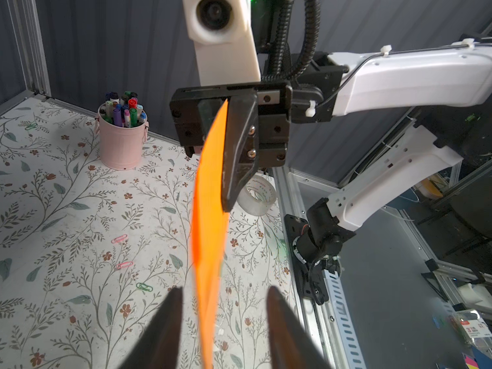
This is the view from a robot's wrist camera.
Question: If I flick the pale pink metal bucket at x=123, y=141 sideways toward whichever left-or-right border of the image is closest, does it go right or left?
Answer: Left.

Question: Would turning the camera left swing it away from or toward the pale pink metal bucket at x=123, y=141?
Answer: Toward.

